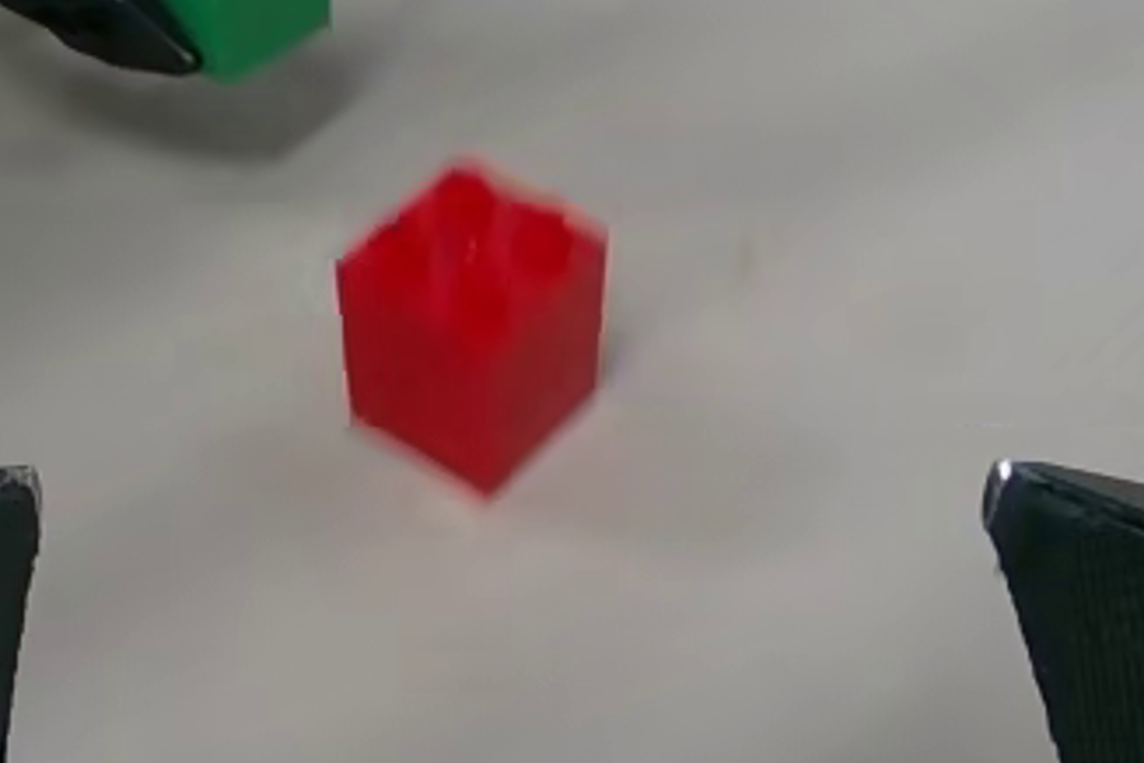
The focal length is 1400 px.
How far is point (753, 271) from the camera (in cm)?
25.1
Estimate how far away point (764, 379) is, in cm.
23.3
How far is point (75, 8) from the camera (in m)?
0.258
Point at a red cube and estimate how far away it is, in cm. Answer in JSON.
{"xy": [474, 299], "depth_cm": 20.2}
